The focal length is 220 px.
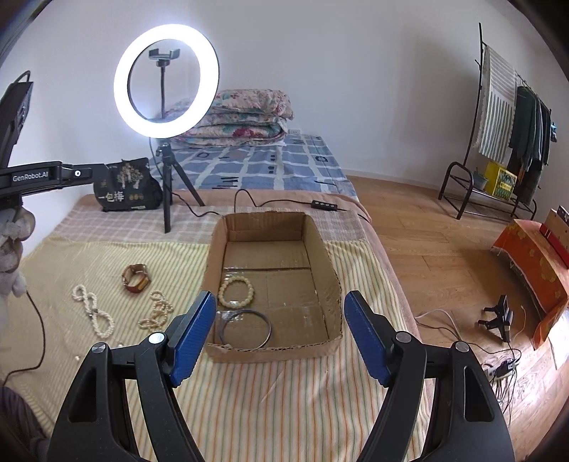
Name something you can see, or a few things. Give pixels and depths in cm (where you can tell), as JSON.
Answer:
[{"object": "dark thin hoop", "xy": [244, 329]}, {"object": "brown watch", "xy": [136, 278], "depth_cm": 33.7}, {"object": "open cardboard box", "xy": [322, 249], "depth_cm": 33.3}, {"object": "pearl strand", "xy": [93, 315]}, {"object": "black bag", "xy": [126, 187], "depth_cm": 49.3}, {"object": "tripod", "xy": [165, 82]}]

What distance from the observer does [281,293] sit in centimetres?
32.9

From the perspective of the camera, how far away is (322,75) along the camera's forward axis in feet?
4.034

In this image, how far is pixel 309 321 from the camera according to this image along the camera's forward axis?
0.286 meters

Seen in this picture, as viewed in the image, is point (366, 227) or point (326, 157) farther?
point (326, 157)

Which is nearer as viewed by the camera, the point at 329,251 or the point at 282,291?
the point at 282,291

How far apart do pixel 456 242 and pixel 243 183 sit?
48.65 inches

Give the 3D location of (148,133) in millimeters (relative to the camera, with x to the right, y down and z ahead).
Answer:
(-289, -225, 379)

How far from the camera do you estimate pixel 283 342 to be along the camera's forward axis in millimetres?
261

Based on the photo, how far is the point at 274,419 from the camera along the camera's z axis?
0.182 meters

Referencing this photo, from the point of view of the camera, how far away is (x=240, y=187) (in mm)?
682

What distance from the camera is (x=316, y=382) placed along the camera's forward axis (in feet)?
0.732

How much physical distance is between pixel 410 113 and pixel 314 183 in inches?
52.70

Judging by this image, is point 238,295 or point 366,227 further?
point 366,227

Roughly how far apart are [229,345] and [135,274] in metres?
0.236

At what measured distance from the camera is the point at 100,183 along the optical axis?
1.568 feet

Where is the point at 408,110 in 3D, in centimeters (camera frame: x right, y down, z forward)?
(100.1, -98.5, 128.5)

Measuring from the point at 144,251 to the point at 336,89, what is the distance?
1565 mm
